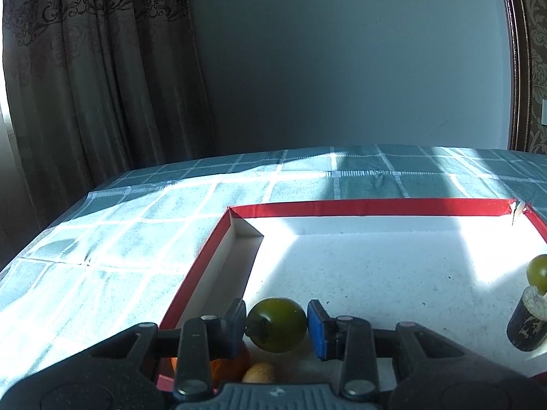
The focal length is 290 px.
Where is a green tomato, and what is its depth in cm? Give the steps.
Pixel: (277, 325)
Opposite edges: (274, 353), (278, 297)
Apparent span = √((278 − 274)² + (353 − 297)²) = 56 px
True span ≈ 3.0 cm
Distance = focal length × true span ÷ apparent span = 290 × 3.0 ÷ 56 = 15.5 cm
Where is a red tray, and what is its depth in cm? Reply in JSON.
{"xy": [361, 209], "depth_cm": 26.4}
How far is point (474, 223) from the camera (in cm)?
24.4
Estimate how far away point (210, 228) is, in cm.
31.5
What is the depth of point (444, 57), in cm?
72.0
